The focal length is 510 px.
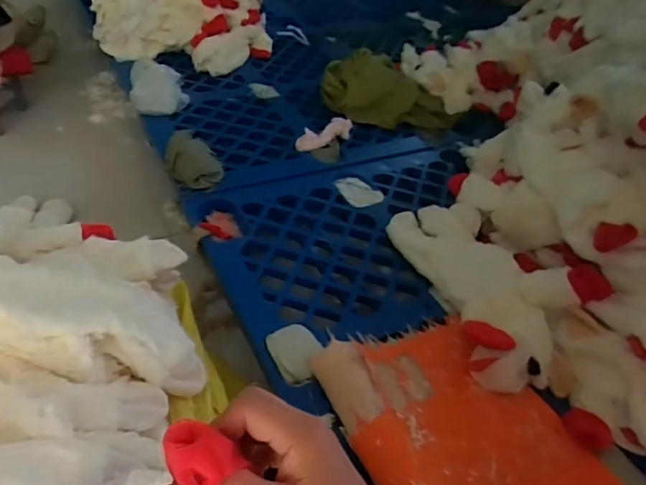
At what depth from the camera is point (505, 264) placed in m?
1.150

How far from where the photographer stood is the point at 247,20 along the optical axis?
233.5cm

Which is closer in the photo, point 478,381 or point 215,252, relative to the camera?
point 478,381

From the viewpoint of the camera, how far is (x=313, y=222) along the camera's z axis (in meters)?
1.395

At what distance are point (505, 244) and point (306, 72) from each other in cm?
123.7

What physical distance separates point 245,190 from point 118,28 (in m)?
1.100

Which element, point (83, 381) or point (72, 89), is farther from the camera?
point (72, 89)

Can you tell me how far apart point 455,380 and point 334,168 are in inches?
31.94

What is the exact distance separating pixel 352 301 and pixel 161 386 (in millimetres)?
523

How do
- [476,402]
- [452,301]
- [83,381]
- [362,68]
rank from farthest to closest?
[362,68] > [452,301] > [476,402] > [83,381]

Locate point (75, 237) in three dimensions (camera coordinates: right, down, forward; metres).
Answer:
(-0.471, -0.010, 0.962)

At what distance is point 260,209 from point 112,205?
49.6 cm

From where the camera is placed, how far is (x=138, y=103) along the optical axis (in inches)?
66.81

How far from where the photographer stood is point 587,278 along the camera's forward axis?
1.104 meters

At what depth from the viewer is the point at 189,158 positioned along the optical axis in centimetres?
143.9

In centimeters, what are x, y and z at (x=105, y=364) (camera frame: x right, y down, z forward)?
(-32.0, 17.9, 74.4)

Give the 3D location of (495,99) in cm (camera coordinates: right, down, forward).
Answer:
(71.8, -59.6, 210.4)

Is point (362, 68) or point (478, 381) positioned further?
point (362, 68)

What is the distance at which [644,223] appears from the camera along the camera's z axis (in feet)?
3.654

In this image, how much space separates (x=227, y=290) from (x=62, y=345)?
47.5cm

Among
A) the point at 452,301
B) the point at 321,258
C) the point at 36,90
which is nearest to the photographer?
the point at 452,301

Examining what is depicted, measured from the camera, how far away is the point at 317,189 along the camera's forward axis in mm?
1468

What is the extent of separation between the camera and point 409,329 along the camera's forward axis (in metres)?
1.124
